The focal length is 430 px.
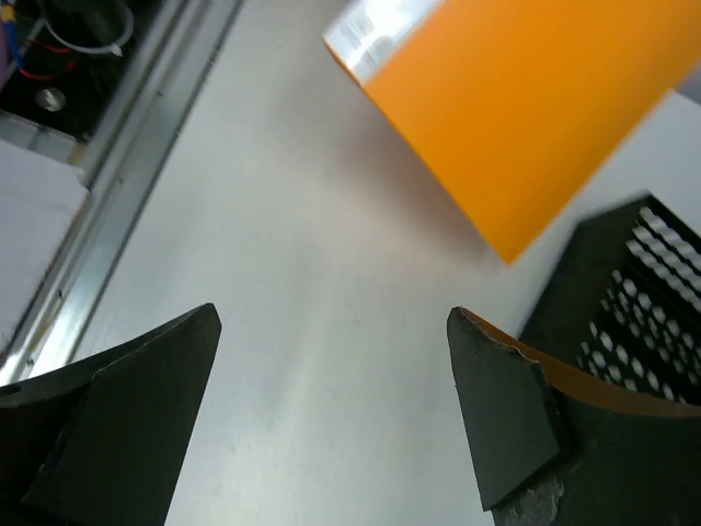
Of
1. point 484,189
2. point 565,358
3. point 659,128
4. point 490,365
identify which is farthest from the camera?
point 659,128

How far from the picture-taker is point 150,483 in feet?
0.332

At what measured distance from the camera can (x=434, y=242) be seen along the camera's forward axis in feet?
1.406

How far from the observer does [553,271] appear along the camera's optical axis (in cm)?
45.9

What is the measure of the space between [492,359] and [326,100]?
14.97 inches

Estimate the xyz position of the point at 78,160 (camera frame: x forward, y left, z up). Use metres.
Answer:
(0.352, 0.226, 0.090)

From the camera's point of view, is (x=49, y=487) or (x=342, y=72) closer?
(x=49, y=487)

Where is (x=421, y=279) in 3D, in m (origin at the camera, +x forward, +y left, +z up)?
(0.415, -0.068, -0.010)

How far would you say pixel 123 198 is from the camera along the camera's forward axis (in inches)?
14.19

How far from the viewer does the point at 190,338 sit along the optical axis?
0.124m

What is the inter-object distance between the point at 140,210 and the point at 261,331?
14.3 centimetres

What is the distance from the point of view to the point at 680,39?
12.54 inches

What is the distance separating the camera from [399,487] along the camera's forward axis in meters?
0.366

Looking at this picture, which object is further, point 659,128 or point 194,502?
point 659,128

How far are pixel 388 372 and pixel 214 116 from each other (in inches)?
11.07

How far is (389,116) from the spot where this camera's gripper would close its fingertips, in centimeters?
17.0

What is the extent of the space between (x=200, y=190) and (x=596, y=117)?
1.058 feet

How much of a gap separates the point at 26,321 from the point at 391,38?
1.072 ft

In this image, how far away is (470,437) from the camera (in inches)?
4.96

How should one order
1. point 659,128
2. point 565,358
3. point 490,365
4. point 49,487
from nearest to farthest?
point 49,487, point 490,365, point 565,358, point 659,128

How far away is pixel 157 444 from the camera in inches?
4.09

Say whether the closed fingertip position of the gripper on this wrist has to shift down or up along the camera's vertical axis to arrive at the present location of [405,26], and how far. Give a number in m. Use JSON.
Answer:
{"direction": "up", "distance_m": 0.163}

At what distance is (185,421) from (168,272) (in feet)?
0.832

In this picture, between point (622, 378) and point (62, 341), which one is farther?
point (622, 378)

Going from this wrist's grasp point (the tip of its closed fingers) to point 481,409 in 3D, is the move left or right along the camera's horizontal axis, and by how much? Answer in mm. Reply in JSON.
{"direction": "right", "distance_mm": 41}

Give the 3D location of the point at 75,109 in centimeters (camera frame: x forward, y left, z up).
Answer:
(35.2, 22.9, 13.3)

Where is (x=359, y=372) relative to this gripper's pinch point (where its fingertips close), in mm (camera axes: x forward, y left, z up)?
(229, -14, -74)
